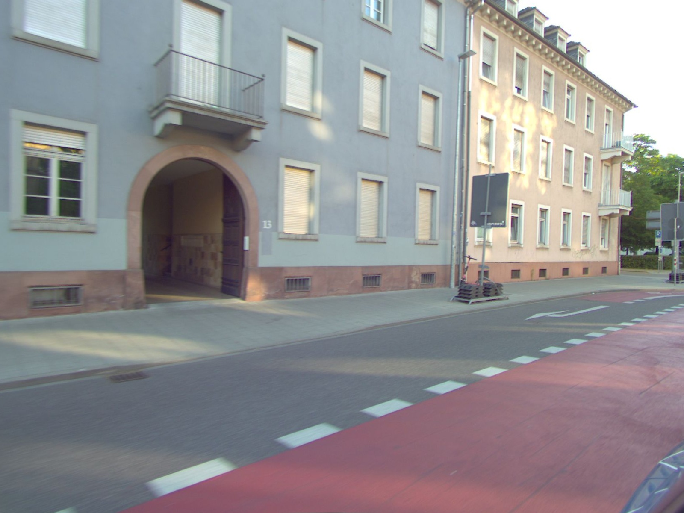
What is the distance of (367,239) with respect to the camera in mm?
13657

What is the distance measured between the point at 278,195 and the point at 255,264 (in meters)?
1.91

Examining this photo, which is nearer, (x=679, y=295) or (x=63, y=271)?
(x=63, y=271)

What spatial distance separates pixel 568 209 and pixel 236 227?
20.0m

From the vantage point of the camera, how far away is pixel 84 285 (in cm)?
845

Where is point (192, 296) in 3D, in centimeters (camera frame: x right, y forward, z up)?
(-385, 1085, -100)

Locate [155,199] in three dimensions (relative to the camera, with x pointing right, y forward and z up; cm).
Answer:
(-771, 1729, 229)

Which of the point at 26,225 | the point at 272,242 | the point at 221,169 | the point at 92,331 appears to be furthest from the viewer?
the point at 272,242

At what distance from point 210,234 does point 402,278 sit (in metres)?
6.57

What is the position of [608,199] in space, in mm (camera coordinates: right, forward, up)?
(17211, 27860, 3560)

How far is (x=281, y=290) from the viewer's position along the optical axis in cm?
1160

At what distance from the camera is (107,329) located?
7.39 m

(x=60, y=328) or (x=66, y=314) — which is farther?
(x=66, y=314)

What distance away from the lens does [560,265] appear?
23.2m

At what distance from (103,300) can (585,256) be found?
2563 centimetres

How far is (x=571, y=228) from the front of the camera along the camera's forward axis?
2420 cm

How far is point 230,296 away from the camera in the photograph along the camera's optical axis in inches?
445

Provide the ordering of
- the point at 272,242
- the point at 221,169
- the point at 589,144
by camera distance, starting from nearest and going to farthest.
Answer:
the point at 221,169, the point at 272,242, the point at 589,144

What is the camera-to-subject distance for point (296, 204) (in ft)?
39.6

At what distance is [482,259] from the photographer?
16.4 m

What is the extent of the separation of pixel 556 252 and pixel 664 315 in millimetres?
13156

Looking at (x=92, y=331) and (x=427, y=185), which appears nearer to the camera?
(x=92, y=331)

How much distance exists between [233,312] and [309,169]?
4838 millimetres
